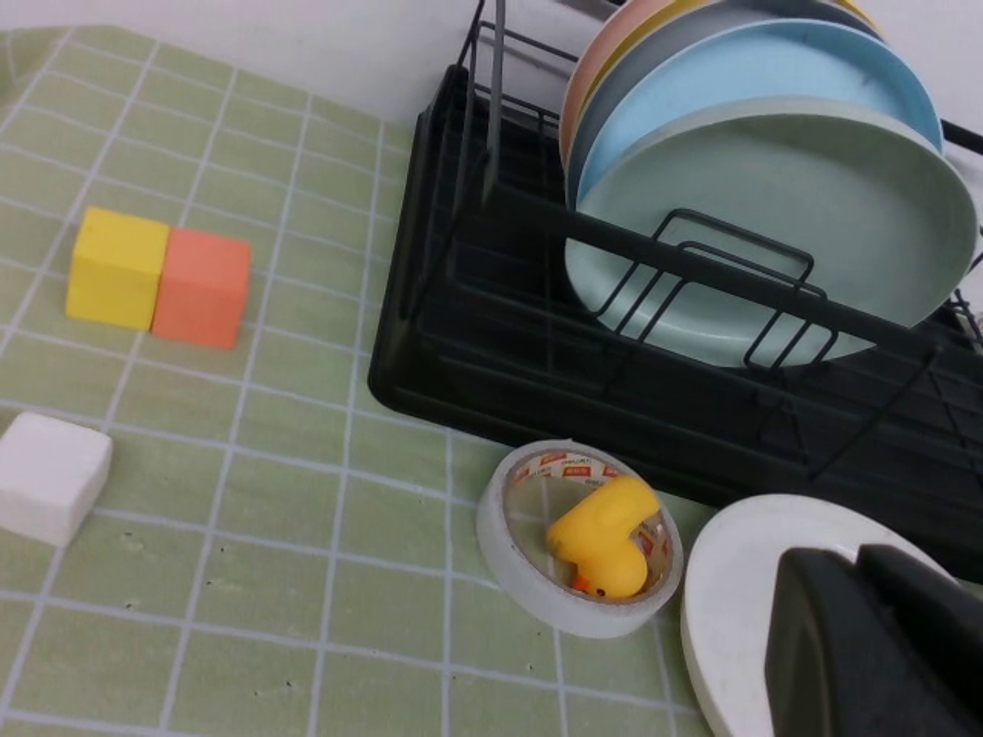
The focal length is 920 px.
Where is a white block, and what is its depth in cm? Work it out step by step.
Location: (49, 478)
Edges: (27, 536), (66, 421)
Size in pixels = sqrt((66 - 27)^2 + (536 - 421)^2) = 121 px
True size: about 4.4 cm
Depth = focal length * true size / size in pixels = 920 * 4.4 / 121 = 33.5 cm
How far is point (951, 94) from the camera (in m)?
0.684
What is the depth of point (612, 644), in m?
0.413
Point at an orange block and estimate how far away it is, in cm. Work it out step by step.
Location: (201, 286)
Edges: (193, 343), (214, 235)
Size in pixels = sqrt((214 - 193)^2 + (343 - 235)^2) = 110 px
True size: about 5.3 cm
Depth = focal length * true size / size in pixels = 920 * 5.3 / 110 = 44.3 cm
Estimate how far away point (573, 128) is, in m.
0.529
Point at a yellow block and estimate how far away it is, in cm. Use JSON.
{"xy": [122, 269], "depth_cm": 41.3}
